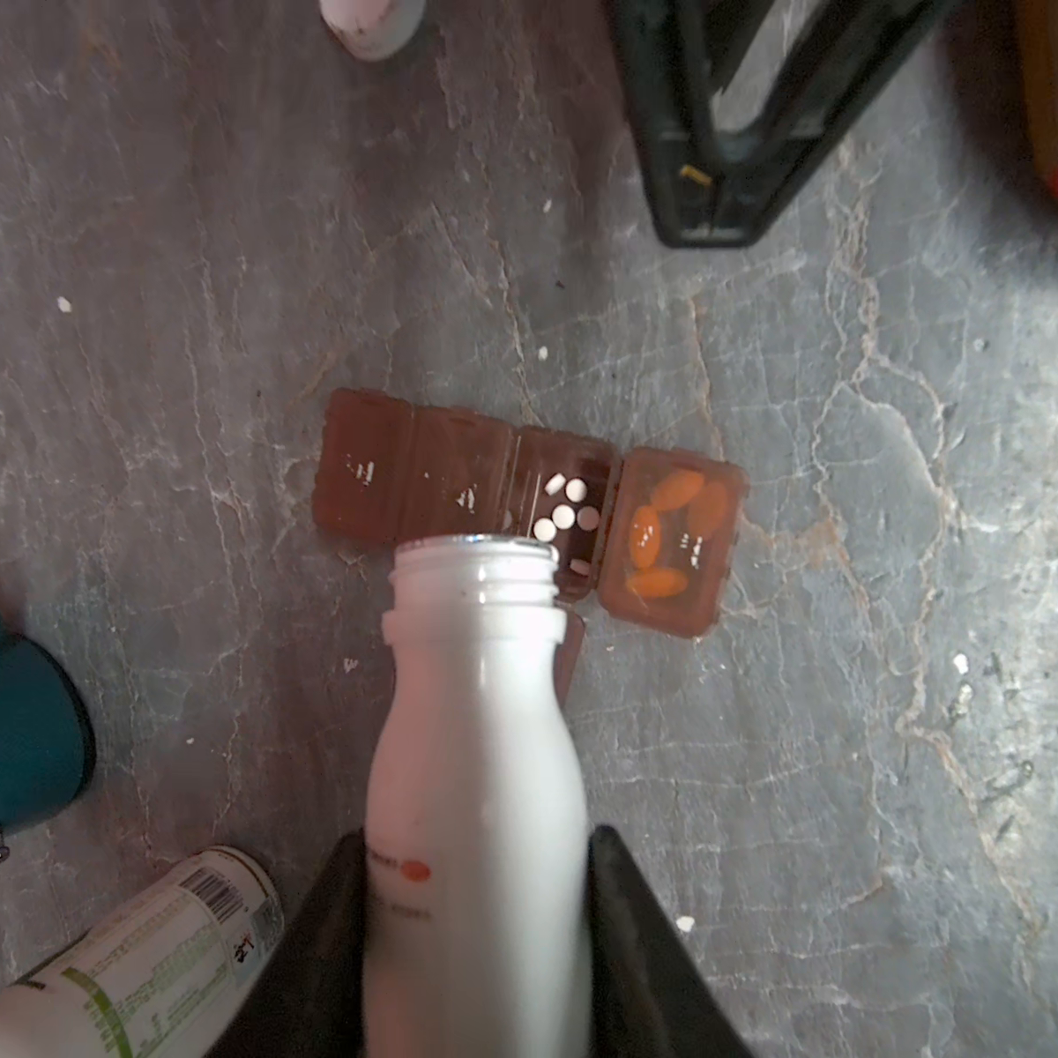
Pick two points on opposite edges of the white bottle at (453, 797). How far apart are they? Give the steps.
Physical span ≈ 3.1 cm
Opposite edges: (368, 797), (584, 797)
Span in the image = 584 - 368 = 216 px
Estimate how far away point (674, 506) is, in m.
0.14
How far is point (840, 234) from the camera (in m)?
0.14
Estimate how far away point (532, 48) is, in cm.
16.8
